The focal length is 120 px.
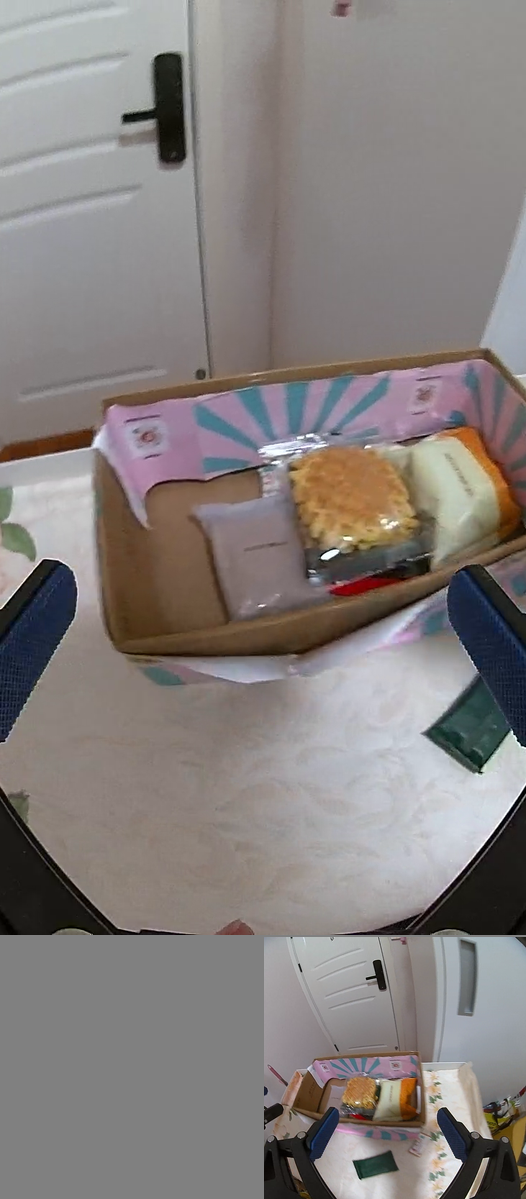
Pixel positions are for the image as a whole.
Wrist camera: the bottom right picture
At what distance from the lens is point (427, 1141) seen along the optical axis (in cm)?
23.9

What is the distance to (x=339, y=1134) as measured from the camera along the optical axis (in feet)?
0.89

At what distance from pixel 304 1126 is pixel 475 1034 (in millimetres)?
589

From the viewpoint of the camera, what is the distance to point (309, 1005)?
92.7 centimetres

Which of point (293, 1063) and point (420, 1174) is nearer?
point (420, 1174)

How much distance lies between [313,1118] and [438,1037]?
380 millimetres

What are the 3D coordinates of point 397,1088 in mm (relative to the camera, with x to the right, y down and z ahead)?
(6, 47, 282)

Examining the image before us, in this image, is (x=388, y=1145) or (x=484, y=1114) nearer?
(x=388, y=1145)

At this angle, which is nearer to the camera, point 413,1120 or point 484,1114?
point 413,1120

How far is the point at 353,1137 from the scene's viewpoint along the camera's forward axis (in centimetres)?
26.4

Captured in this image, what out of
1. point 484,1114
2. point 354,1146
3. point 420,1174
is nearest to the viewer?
point 420,1174

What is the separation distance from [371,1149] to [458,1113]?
0.23 m

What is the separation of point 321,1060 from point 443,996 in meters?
0.37

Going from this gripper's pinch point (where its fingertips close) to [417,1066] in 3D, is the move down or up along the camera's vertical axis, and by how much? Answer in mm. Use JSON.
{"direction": "up", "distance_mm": 46}

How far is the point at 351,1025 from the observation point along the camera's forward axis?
1.16 meters

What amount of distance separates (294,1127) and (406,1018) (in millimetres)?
1137

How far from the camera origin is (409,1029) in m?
1.18

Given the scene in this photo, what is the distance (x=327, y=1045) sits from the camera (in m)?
1.29

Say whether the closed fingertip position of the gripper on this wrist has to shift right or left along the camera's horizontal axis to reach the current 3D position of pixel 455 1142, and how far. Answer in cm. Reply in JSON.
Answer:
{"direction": "right", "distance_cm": 5.1}

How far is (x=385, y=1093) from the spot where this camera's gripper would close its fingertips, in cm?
15.4

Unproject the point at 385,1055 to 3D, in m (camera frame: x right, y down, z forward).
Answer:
(-0.021, -0.029, 0.298)

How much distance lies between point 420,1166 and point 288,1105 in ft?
1.67

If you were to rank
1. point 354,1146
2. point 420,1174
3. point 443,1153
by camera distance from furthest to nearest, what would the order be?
point 354,1146 > point 443,1153 > point 420,1174

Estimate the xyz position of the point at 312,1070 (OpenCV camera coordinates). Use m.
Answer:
(-0.248, 0.003, 0.314)

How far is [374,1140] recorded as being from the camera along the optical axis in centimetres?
25.7

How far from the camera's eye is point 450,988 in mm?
210

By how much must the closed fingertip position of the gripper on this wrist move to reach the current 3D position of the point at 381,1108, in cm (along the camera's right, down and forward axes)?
(-2.3, 4.6, 13.8)
